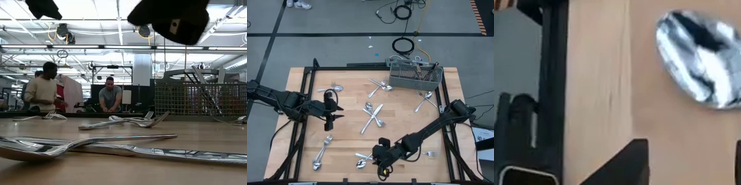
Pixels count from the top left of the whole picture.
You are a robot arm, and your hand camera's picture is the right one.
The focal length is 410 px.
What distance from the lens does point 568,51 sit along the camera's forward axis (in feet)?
0.874

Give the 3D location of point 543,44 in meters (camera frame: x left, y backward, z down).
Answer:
(0.049, -0.278, -0.032)

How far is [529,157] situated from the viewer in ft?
0.746

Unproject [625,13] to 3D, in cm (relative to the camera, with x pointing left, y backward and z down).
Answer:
(-0.6, -25.6, -5.0)

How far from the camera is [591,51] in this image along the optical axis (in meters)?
0.259

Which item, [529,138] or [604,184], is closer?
[604,184]

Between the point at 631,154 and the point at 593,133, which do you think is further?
the point at 593,133

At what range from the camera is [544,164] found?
0.785 ft

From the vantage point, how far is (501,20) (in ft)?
4.823

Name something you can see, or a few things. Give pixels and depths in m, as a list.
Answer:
- spoon [707, 61]: 0.201 m

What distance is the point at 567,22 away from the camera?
0.275 metres

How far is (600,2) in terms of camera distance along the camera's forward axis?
0.267 meters

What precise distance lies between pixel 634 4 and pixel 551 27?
6.1 cm

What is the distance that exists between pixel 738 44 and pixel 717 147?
54 millimetres

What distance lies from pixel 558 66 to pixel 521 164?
0.076 m

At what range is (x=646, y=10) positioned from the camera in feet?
0.820

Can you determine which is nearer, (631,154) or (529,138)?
(631,154)

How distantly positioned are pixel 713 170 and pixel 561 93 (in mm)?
107
